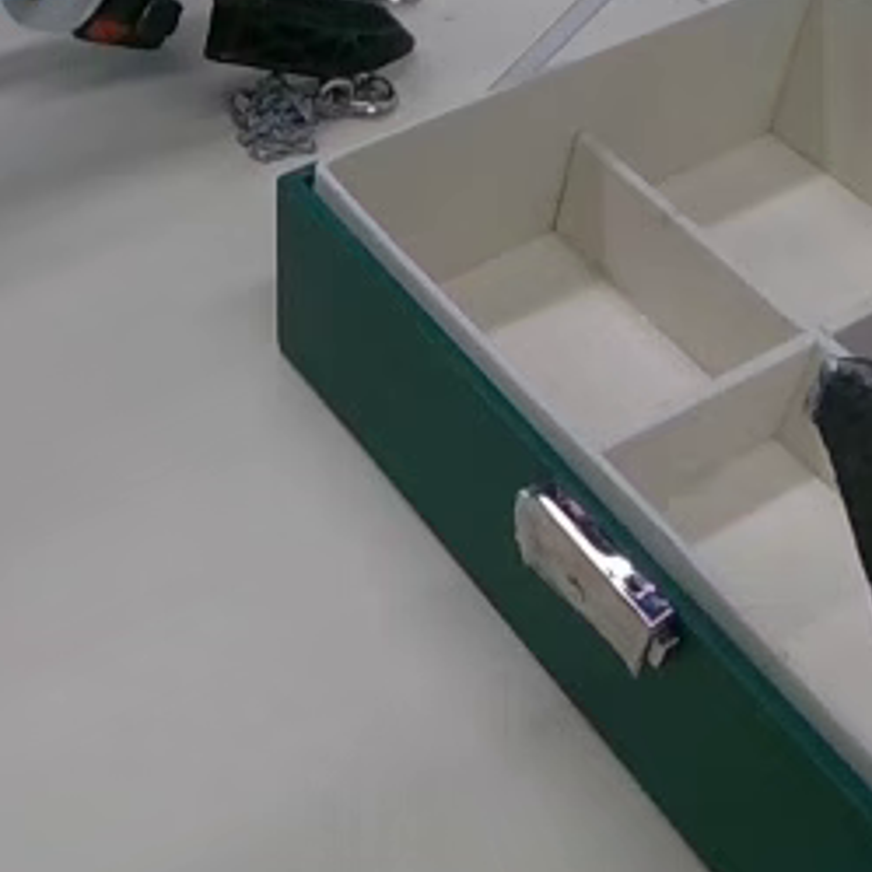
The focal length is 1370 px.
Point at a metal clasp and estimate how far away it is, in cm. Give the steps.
Location: (565, 541)
Opposite edges: (519, 497), (668, 650)
Size in the image = √((668 − 519)² + (650 − 497)²) = 214 px
Actual size ≈ 3.6 cm
Depth = focal length × actual size ÷ size in the image = 1370 × 3.6 ÷ 214 = 23.0 cm
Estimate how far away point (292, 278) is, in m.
0.317
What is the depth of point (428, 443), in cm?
28.5
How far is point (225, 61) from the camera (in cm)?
39.4
